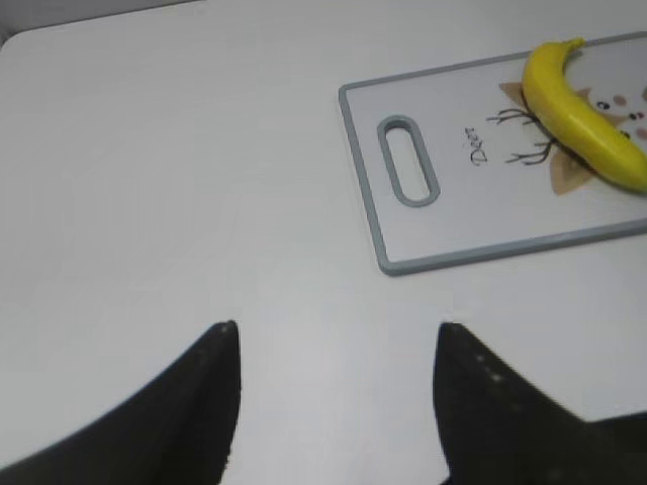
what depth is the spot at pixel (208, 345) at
10.3 cm.
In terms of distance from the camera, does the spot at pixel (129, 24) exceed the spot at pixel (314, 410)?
Yes.
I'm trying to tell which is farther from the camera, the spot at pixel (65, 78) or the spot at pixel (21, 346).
The spot at pixel (65, 78).
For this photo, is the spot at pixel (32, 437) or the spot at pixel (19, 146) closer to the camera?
The spot at pixel (32, 437).
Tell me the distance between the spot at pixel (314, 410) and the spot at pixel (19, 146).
41.3 cm.
